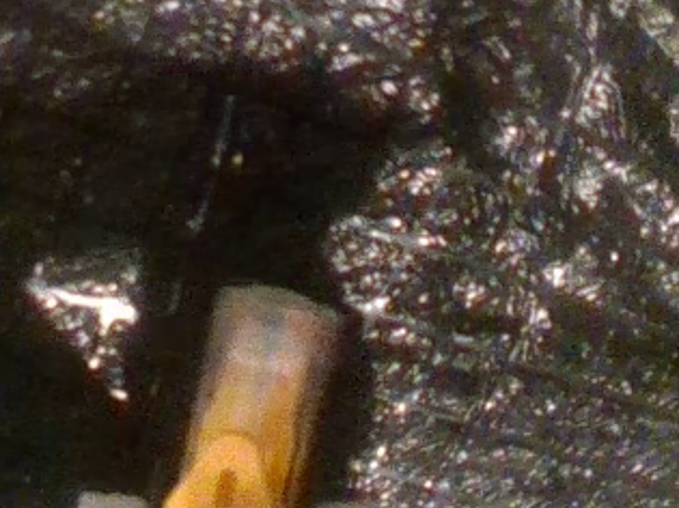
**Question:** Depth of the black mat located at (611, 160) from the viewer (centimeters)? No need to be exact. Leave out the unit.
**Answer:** 14

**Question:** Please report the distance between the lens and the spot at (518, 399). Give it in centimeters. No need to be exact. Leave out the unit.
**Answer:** 15

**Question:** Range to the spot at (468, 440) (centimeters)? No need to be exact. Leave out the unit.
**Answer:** 15

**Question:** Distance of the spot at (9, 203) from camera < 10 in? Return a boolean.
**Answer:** True

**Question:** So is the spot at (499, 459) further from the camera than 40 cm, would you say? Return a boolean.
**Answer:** False

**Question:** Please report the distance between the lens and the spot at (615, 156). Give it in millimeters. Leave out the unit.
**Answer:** 142

